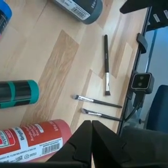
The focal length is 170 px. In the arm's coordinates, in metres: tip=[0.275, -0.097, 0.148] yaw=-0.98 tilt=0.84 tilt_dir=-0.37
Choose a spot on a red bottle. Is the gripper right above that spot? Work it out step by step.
Red bottle: pixel (10, 144)
Spot straight below the gripper: (6, 118)
Error right in the picture ≈ -0.010 m, after correcting for the viewing angle (in raw pixels, the point is right of the landing spot)
Error up in the picture ≈ -0.027 m
Picture right, in the arm's axes = (cos(yaw), sin(yaw)) = (cos(-0.98), sin(-0.98)) = (0.557, -0.830)
Picture up, in the arm's axes = (-sin(yaw), cos(yaw)) = (0.830, 0.557)
Move = error right * picture right + error up * picture up = -0.010 * (0.557, -0.830) + (-0.027) * (0.830, 0.557) = (-0.028, -0.007) m
Goal = tip + move = (0.275, -0.097) + (-0.028, -0.007) = (0.247, -0.104) m
Distance to move = sqrt((-0.028)^2 + (-0.007)^2) = 0.029 m
Lined up (within 0.02 m)? 0.029 >= 0.02, so no
